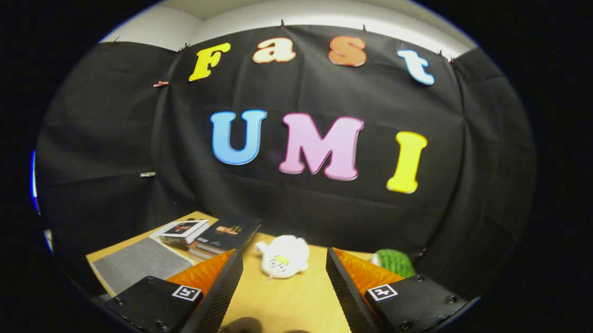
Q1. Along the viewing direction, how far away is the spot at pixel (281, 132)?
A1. Roughly 0.806 metres.

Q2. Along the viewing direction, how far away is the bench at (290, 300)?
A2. Roughly 0.349 metres.

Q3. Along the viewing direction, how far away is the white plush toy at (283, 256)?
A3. Roughly 0.470 metres.

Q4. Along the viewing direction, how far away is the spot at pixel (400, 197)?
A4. Roughly 0.729 metres.

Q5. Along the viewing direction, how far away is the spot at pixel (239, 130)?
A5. Roughly 0.845 metres.

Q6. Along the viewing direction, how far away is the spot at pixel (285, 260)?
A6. Roughly 0.460 metres.

